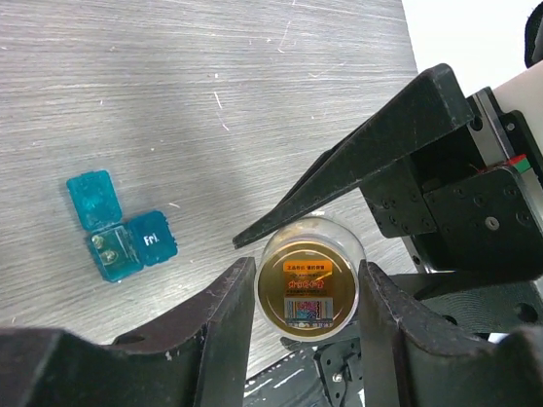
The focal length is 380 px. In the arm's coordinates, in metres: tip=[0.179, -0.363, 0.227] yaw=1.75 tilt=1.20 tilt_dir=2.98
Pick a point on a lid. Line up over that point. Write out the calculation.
Lid: at (92, 195)
Going straight down, the gripper lands at: (303, 269)
Error right in the picture ≈ -0.040 m
Error up in the picture ≈ 0.058 m
Picture right, in the arm's axes = (cos(yaw), sin(yaw)) = (cos(1.75), sin(1.75)) = (-0.178, 0.984)
Picture up, in the arm's axes = (-sin(yaw), cos(yaw)) = (-0.984, -0.178)
Move = error right · picture right + error up · picture up = -0.040 · (-0.178, 0.984) + 0.058 · (-0.984, -0.178) = (-0.050, -0.050) m
Target = tip + move = (0.179, -0.363) + (-0.050, -0.050) = (0.129, -0.413) m
Distance to move = √((-0.050)² + (-0.050)²) = 0.071 m
Lined up already (within 0.02 m)? 0.071 ≥ 0.02, so no
